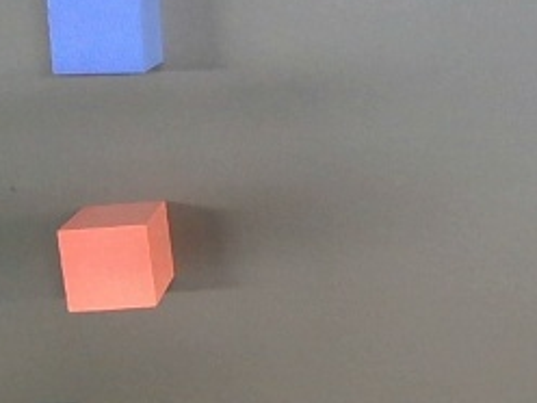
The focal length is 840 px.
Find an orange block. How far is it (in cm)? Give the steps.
Pixel: (113, 248)
Endpoints: (60, 262), (170, 251)
Span in pixels = √((170 − 60)² + (262 − 251)²) = 111 px
Real span ≈ 7.4 cm
Distance from the camera = focal length × real span / span in pixels = 840 × 7.4 / 111 = 56.0 cm
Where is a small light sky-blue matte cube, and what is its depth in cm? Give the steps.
Pixel: (105, 22)
Endpoints: (48, 28), (161, 28)
Span in pixels = 161 − 48 = 113 px
Real span ≈ 7.2 cm
Distance from the camera = focal length × real span / span in pixels = 840 × 7.2 / 113 = 53.5 cm
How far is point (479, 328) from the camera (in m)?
0.66
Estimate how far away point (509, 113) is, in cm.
62.7
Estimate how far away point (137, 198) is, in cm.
63.0
